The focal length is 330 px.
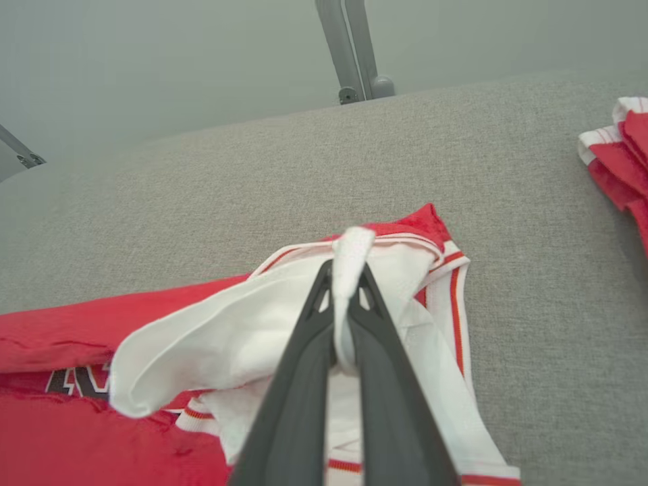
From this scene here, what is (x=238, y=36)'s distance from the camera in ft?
1.927

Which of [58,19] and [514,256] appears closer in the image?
[514,256]

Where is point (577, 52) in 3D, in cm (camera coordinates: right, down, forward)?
(39.5, -29.7, 49.4)

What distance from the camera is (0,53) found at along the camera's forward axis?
2.316 feet

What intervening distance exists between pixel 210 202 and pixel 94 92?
690 mm

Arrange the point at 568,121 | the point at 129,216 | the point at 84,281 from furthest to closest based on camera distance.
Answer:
the point at 129,216
the point at 84,281
the point at 568,121

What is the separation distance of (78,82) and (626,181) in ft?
3.198

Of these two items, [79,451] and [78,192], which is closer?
[79,451]

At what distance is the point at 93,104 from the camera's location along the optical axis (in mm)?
788

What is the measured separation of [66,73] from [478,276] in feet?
3.072

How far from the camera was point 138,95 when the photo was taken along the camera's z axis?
29.23 inches

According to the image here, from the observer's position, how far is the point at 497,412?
0.498 feet

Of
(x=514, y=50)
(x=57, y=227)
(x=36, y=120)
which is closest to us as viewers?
(x=57, y=227)

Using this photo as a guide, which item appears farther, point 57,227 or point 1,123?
point 1,123

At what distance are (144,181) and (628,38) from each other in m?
0.699

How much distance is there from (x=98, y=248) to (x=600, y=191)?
1.334 feet

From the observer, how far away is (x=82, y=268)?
306 millimetres

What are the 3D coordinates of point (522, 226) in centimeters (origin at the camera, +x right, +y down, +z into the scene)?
(12.2, -1.0, 20.2)

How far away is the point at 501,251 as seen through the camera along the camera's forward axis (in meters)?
0.196

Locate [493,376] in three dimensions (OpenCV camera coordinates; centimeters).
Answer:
(8.3, 6.6, 16.0)

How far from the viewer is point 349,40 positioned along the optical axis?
56.6cm

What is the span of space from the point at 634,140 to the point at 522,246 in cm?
8.4

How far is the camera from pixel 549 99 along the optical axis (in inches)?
10.61
